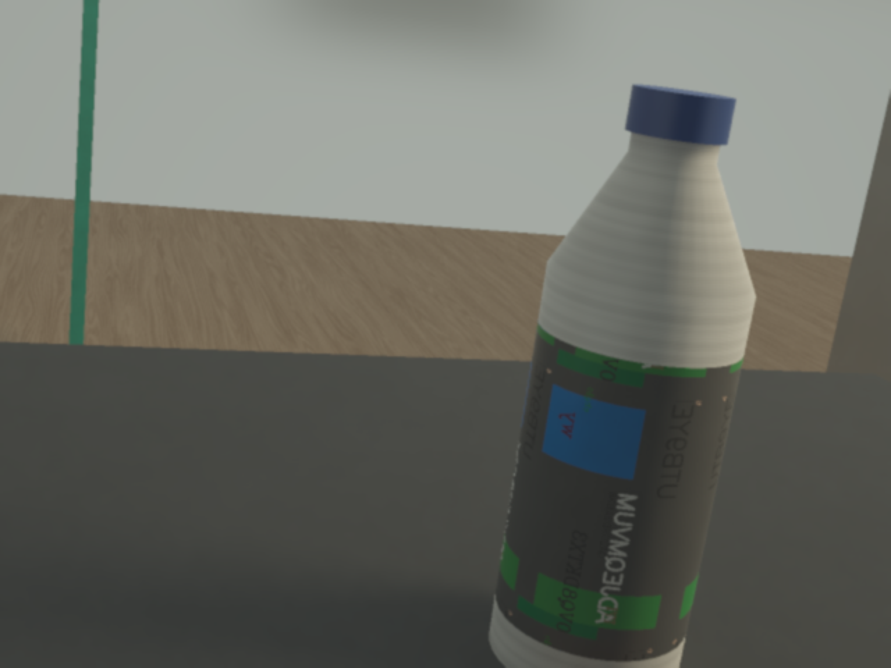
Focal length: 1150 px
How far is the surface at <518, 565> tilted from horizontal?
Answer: 90 deg
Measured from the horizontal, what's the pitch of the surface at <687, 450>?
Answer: 90 deg
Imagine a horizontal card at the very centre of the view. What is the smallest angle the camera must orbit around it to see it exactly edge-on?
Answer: 16 deg
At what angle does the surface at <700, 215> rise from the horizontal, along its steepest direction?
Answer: 63 deg
